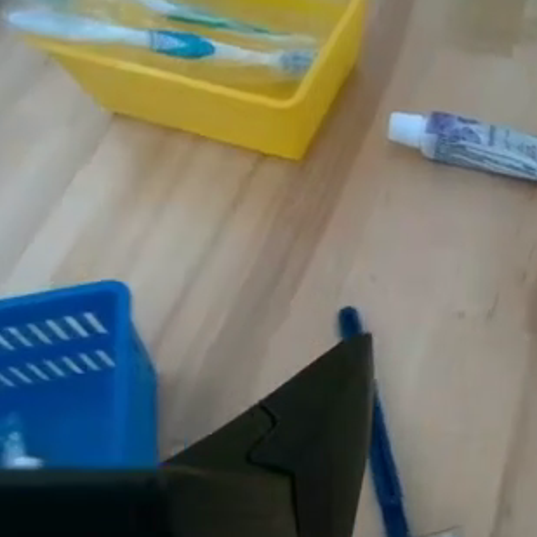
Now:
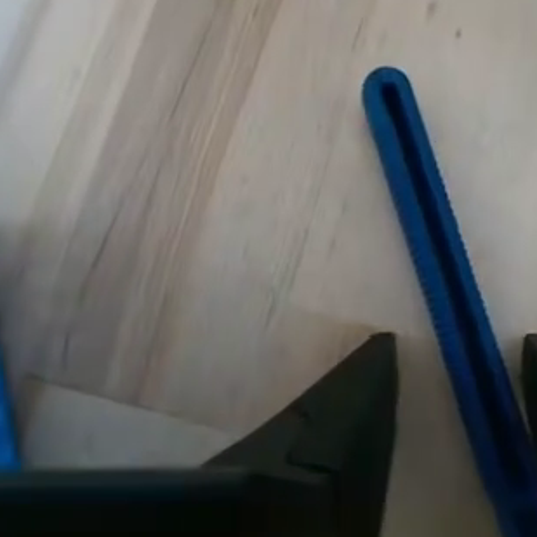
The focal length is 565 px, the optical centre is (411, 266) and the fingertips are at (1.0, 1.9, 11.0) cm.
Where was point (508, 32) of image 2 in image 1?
[407, 291]
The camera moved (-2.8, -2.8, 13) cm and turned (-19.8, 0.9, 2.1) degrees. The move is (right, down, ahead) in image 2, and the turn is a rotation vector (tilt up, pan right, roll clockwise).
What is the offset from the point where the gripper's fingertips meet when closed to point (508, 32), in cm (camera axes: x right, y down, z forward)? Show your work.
In image 1: (407, 291)
Lens distortion: small
Without the rotation = (407, 291) rotated by (19.8, -0.9, -2.1) degrees = (395, 91)
Disparity in x = 395 − 508 = -113 px
Pixels from centre = 395 − 411 = -16 px
Depth = (focal length × move right − pixels from centre × move ahead) ÷ disparity = (565 × (-2.8) − (-16) × 13) ÷ (-113) = (-1582 − (-208)) ÷ (-113) = -1374 ÷ (-113) = 12.2 cm
Right of the camera = (x − centre x) × depth ÷ focal length = (508 − 411) × 12.2 ÷ 565 = 2.1 cm
Down from the camera = (y − centre y) × depth ÷ focal length = (32 − 266) × 12.2 ÷ 565 = -5.1 cm
From the fingertips = (right, down, depth) − fingertips = (2.1, -5.1, 12.2) − (1.0, 1.9, 11.0) = (1.1, -7.0, 1.2) cm
Between the fingers? no
